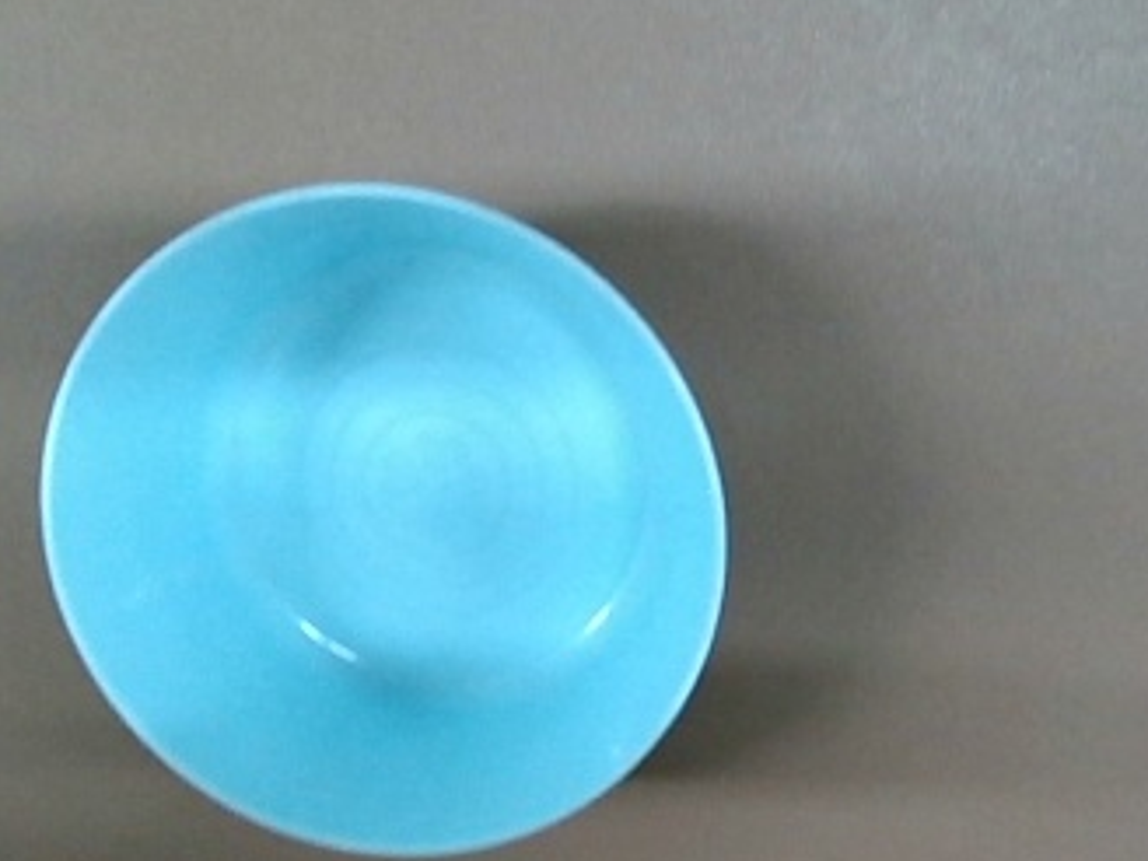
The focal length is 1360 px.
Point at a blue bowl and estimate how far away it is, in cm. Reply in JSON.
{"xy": [383, 491], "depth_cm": 28.4}
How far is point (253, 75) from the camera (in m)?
0.263
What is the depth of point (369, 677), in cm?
29.3
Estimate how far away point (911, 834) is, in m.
0.297
